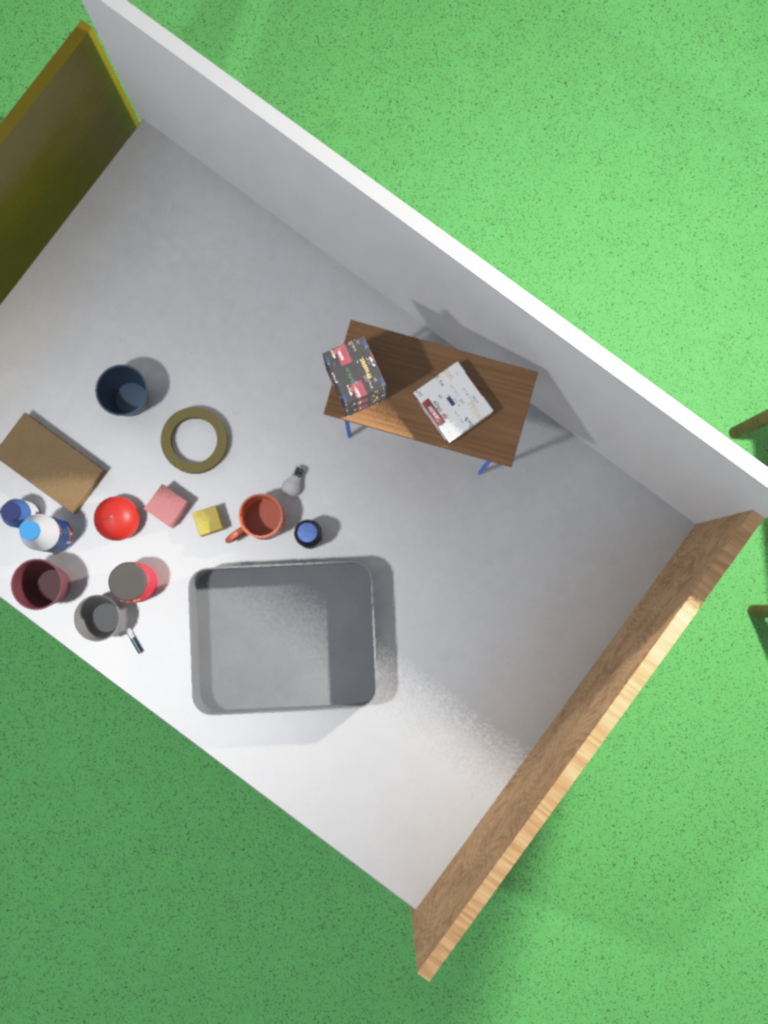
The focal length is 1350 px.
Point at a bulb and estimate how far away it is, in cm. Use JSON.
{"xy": [293, 483], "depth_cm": 219.4}
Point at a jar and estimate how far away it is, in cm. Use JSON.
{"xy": [133, 582], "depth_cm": 211.1}
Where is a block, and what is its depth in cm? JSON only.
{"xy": [208, 521], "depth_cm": 217.9}
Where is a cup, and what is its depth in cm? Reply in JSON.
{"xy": [122, 391], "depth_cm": 222.9}
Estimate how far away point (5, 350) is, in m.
2.24
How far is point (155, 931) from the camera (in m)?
2.79
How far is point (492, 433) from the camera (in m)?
1.92
